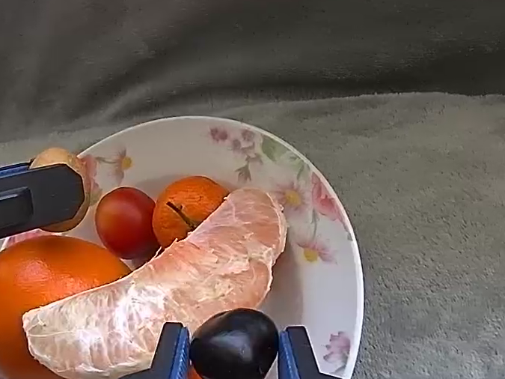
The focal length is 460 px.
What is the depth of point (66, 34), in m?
0.248
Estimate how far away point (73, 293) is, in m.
0.160
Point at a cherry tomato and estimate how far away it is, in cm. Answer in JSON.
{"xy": [124, 220], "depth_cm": 20.3}
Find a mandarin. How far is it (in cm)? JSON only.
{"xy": [184, 205], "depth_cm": 18.4}
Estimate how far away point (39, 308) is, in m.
0.149
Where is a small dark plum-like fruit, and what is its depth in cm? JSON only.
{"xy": [234, 350], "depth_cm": 11.0}
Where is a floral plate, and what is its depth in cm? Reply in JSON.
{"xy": [322, 198], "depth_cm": 17.4}
